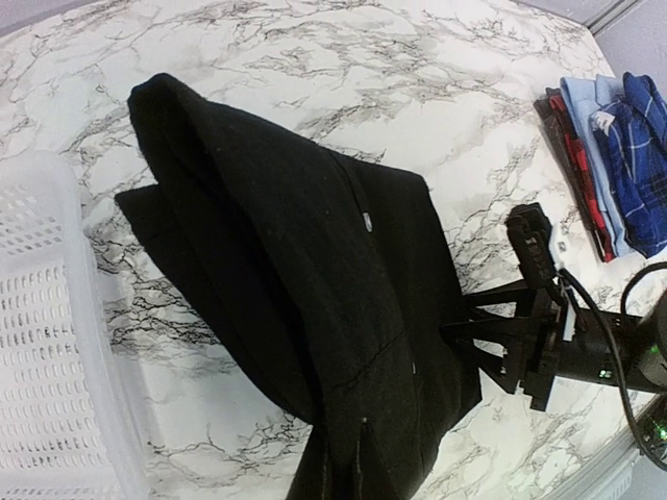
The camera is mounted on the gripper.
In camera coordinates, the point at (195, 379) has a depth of 25 cm.
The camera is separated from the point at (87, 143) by 25 cm.
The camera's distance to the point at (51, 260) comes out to 23 cm.
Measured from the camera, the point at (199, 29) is 30 cm away.
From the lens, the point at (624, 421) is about 35 cm away.
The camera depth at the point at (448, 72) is 36 cm.
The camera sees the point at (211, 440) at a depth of 24 cm.
